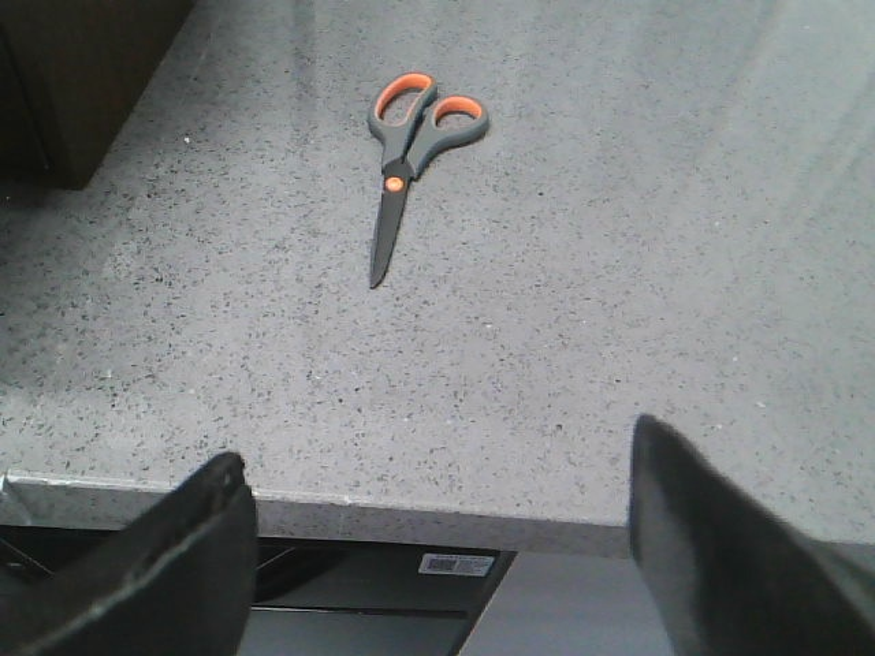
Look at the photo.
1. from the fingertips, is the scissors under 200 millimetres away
No.
